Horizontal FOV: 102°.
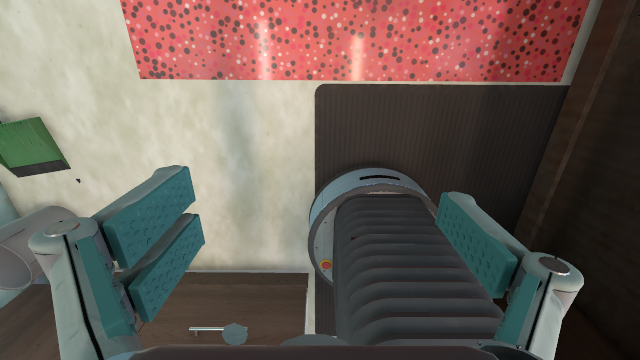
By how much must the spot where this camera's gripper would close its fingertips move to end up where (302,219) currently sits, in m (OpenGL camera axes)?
(-0.078, -0.165, -1.050)

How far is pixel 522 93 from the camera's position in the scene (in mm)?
954

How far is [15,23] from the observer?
2.826ft

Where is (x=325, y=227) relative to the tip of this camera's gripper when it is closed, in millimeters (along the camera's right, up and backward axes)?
(20, -151, -777)

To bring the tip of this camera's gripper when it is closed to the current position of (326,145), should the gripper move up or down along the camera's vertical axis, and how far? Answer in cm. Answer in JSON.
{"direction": "up", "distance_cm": 15.0}

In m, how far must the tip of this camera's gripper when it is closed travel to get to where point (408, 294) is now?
0.460

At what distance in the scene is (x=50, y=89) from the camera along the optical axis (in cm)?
94.8

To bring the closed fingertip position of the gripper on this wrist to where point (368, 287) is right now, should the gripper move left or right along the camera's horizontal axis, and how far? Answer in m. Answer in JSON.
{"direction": "right", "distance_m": 0.097}

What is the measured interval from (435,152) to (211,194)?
949 mm

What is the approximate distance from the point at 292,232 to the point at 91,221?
1.158 m

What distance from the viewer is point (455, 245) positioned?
116 millimetres

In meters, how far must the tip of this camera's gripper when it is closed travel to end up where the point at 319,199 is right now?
0.863

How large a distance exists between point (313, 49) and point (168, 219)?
0.914m

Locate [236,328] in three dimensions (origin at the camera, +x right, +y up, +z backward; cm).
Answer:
(-0.8, -1.3, -2.4)

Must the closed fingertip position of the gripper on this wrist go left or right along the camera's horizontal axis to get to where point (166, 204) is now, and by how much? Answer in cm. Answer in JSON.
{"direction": "left", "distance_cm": 6.1}

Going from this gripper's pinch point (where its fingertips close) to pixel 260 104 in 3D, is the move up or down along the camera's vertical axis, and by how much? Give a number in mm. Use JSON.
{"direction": "up", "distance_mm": 293}

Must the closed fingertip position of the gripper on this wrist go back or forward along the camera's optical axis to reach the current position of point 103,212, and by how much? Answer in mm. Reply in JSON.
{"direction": "back", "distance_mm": 47}

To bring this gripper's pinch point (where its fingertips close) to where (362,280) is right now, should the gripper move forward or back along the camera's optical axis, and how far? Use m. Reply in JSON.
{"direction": "forward", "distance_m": 0.419}

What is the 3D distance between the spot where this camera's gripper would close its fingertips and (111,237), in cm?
8.2

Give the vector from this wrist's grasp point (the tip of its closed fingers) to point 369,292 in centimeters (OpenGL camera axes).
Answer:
(9.8, -20.7, -38.3)
